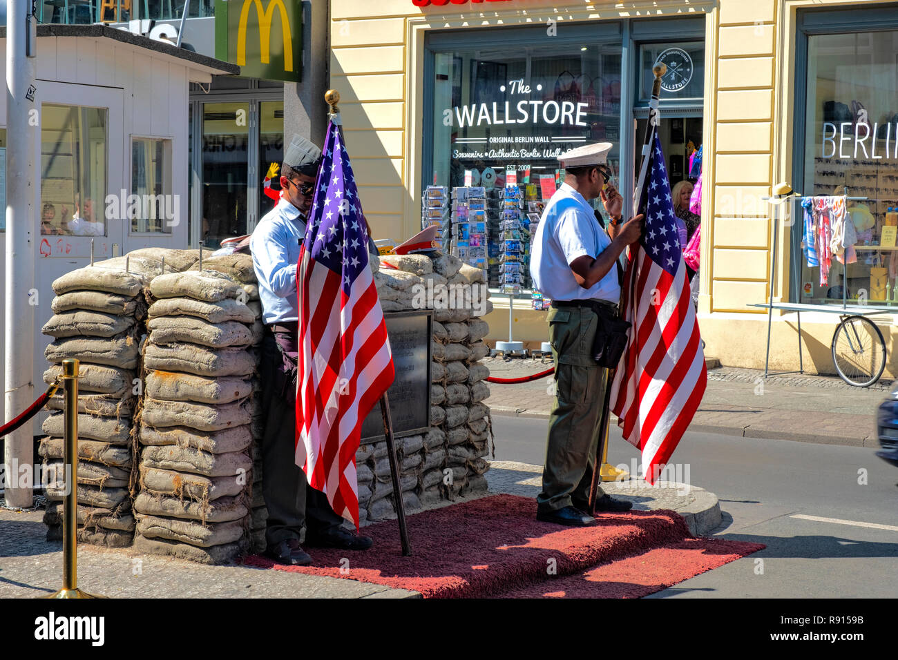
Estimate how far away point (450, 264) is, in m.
7.465
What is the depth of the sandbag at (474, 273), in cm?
769.5
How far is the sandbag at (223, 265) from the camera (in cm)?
616.8
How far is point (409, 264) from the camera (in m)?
7.211
